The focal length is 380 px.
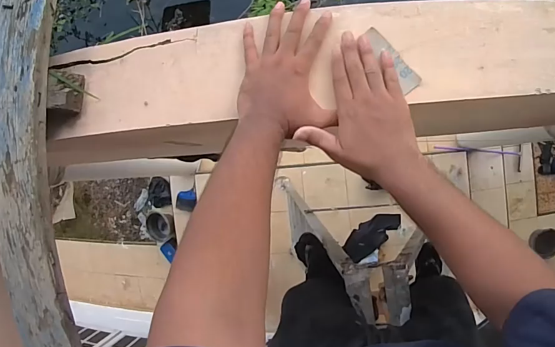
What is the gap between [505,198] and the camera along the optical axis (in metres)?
3.44

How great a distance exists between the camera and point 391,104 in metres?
0.44

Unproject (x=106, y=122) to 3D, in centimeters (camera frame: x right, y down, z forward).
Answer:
(-27.2, -6.7, 55.2)

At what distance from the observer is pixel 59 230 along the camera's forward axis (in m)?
4.50

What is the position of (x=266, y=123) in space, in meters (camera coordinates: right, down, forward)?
(-0.013, -0.055, 0.429)

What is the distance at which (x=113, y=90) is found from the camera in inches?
21.90

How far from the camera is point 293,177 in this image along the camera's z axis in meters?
3.79

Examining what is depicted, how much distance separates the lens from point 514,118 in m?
1.63

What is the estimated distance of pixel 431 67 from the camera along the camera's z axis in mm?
442

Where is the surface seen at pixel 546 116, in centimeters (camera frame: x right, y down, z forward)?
(118.6, -23.7, 138.3)

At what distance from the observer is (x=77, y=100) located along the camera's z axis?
1.838 ft

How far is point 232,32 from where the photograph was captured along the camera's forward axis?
0.51 metres
